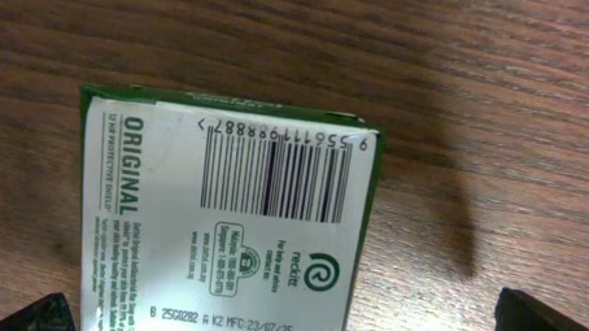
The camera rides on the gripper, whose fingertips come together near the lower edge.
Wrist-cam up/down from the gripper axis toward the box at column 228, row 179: Up.
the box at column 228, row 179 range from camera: 7.5 cm.
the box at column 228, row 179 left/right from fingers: 0.8 cm left.
